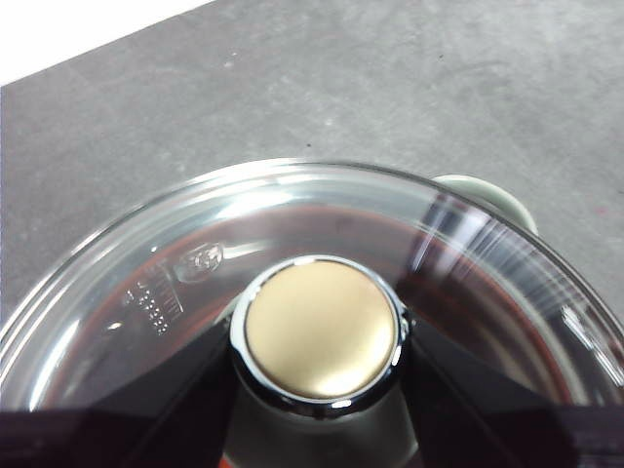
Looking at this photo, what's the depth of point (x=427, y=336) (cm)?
About 10.9 centimetres
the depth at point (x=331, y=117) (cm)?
About 47.5 centimetres
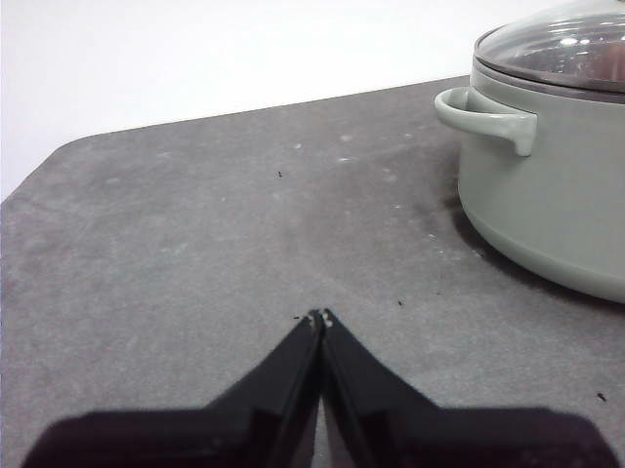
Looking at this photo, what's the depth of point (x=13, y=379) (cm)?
About 29.5 centimetres
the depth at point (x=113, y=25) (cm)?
About 65.2 centimetres
